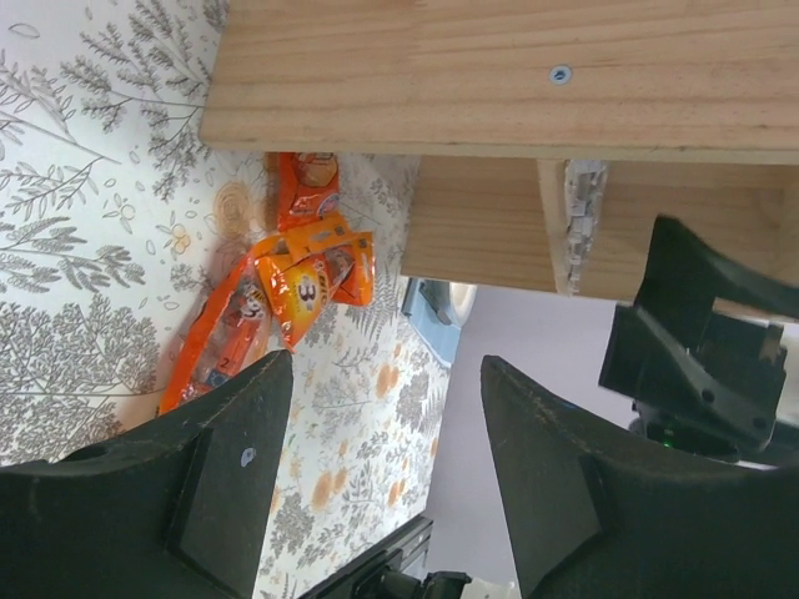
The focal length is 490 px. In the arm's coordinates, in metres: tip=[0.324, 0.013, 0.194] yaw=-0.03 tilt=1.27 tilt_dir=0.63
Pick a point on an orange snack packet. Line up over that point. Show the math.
Orange snack packet: pixel (308, 175)
Going straight down, the gripper lands at: (10, 306)
Error right in the image ≈ 0.207 m
Error up in the image ≈ 0.056 m
Image right, in the arm's axes = (cos(yaw), sin(yaw)) = (cos(-0.03), sin(-0.03)) = (1.000, -0.030)
Image up, in the arm's axes = (-sin(yaw), cos(yaw)) = (0.030, 1.000)
Move = error right × image right + error up × image up = 0.207 × (1.000, -0.030) + 0.056 × (0.030, 1.000) = (0.209, 0.050) m
Goal = tip + move = (0.324, 0.013) + (0.209, 0.050) = (0.533, 0.063) m
Length of the move = √(0.209² + 0.050²) = 0.215 m
Already lined up (within 0.02 m)? 0.215 ≥ 0.02, so no
